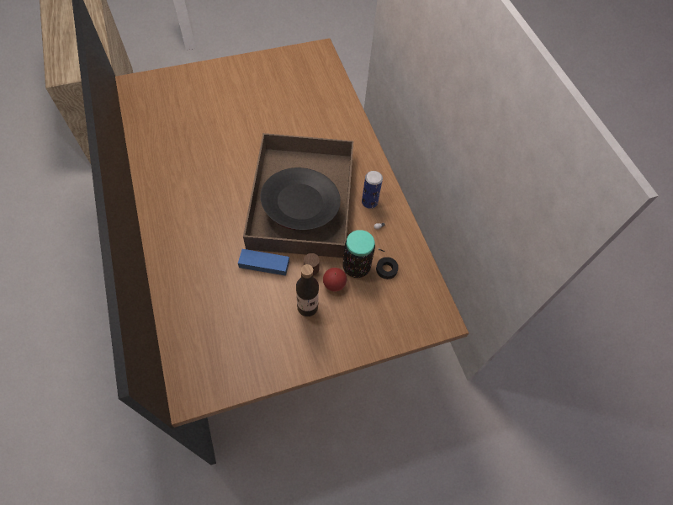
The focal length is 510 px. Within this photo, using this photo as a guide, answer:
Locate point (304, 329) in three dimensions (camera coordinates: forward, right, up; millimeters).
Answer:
(1417, -88, -216)

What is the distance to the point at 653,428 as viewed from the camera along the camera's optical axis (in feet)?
6.530

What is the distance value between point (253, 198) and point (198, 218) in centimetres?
18.5

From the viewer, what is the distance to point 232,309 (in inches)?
56.59

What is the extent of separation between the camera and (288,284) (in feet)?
4.867

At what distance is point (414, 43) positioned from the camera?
5.709ft

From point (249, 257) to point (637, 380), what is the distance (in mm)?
1689

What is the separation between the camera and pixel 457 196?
1.720 metres

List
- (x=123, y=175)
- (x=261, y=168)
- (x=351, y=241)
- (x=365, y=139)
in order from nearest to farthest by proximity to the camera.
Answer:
(x=351, y=241) → (x=123, y=175) → (x=261, y=168) → (x=365, y=139)

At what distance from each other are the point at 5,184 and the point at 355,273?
193.3 centimetres

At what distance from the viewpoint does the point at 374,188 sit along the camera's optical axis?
152.7cm

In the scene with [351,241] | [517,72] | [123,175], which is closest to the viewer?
[517,72]

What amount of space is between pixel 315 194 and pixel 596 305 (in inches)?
57.10

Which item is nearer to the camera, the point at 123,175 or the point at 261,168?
the point at 123,175

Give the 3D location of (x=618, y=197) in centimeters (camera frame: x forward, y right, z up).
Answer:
(102.0, 56.9, 11.1)

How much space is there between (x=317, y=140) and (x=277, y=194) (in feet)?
0.834

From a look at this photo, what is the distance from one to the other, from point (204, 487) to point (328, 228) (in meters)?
1.052

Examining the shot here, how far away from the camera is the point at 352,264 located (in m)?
1.435

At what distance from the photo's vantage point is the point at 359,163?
1716mm

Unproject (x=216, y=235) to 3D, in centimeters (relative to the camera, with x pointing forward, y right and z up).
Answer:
(155.4, -36.8, 5.3)

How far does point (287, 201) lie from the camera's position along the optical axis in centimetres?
154.6

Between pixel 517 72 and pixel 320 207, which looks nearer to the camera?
pixel 517 72
